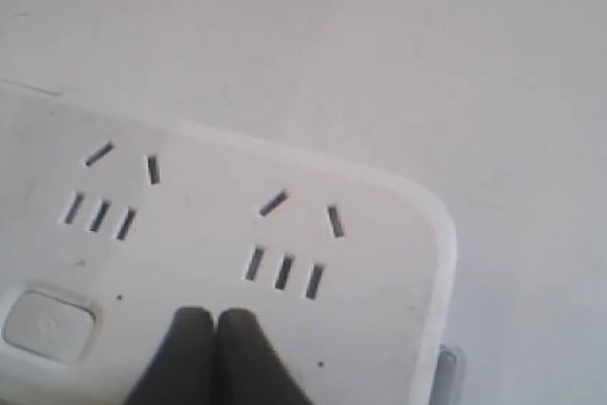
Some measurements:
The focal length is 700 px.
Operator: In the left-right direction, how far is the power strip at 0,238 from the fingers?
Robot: About 4.1 cm to the left.
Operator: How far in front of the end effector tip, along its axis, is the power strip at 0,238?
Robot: About 2.2 cm, forward only.
